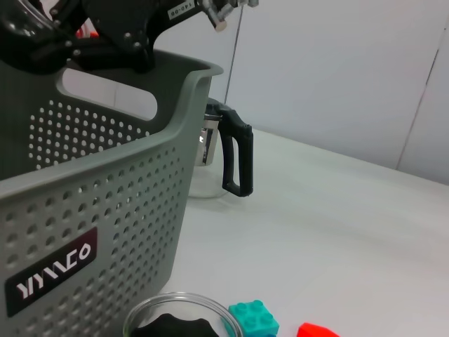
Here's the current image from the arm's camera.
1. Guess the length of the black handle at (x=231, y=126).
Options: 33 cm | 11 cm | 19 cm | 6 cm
11 cm
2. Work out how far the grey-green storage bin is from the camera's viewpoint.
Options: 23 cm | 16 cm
23 cm
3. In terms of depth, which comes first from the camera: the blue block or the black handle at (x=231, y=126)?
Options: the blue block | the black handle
the blue block
